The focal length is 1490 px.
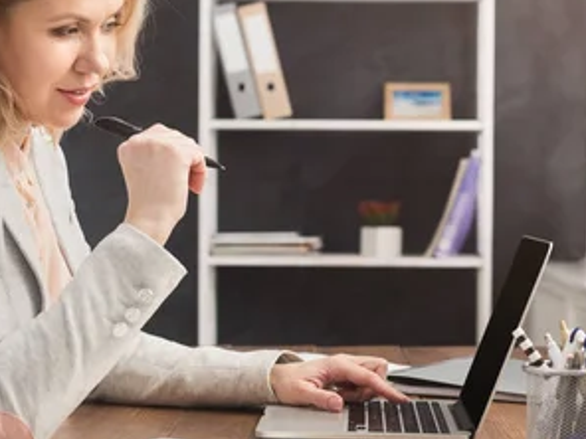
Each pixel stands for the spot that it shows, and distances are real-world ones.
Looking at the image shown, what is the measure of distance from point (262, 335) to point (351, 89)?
29.4 inches

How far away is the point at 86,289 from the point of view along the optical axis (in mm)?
1530

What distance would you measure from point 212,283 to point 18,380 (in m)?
2.51

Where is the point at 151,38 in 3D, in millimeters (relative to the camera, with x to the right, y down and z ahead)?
(-405, -519, 4254)

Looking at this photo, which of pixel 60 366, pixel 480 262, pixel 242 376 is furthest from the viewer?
pixel 480 262

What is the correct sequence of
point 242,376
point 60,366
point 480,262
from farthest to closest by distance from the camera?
point 480,262, point 242,376, point 60,366

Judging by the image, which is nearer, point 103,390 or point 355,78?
point 103,390

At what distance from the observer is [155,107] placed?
4.26m

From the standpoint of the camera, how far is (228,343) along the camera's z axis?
4269 mm

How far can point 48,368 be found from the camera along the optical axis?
4.94ft

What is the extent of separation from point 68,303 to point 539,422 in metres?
0.49

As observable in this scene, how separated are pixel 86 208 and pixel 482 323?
1.19 meters

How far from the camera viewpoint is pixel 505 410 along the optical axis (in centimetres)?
182

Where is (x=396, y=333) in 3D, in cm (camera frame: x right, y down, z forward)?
(30, 33, 426)

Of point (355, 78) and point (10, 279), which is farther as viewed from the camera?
point (355, 78)

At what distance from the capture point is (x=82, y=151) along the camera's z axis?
427cm

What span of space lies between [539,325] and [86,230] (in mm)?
1318

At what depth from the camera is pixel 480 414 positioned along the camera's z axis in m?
1.62

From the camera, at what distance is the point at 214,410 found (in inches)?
73.1

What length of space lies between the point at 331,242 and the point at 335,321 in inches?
9.1

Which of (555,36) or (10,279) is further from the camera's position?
(555,36)

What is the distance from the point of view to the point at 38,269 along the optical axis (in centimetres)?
174

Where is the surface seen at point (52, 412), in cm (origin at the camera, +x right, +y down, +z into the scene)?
(-25, 20, 152)
